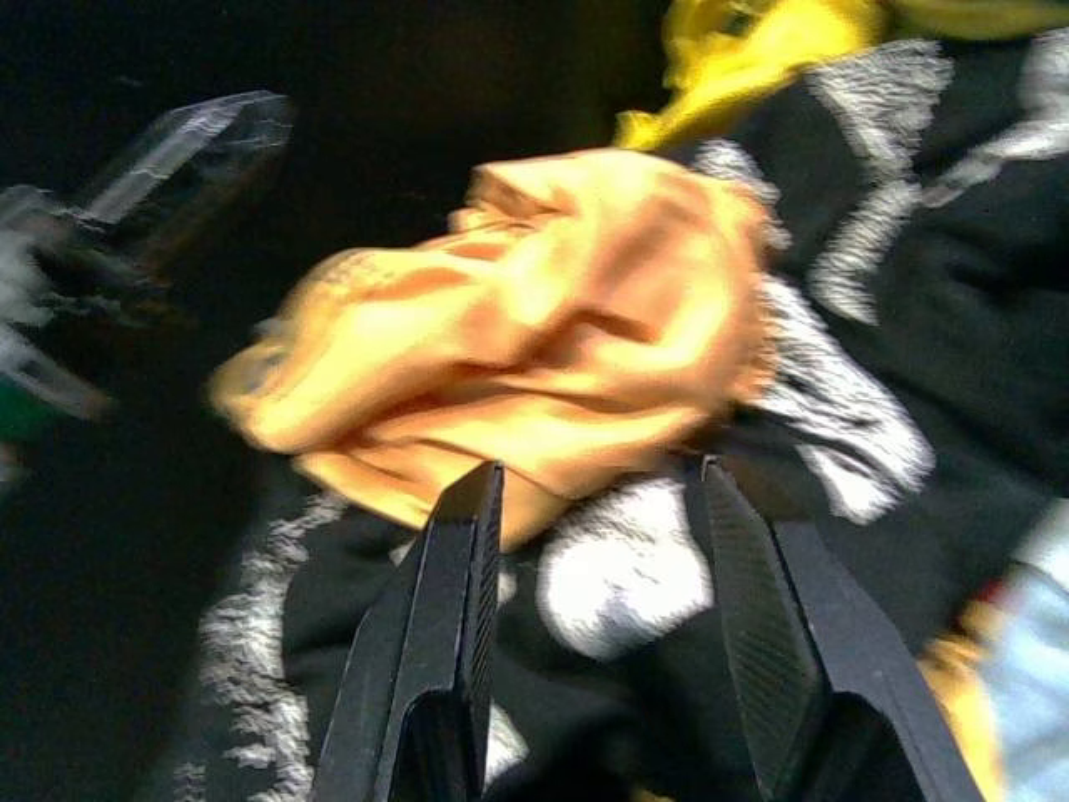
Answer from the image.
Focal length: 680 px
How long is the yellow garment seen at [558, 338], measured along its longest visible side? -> 15.5 centimeters
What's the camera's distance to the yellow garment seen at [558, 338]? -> 17.9 centimeters
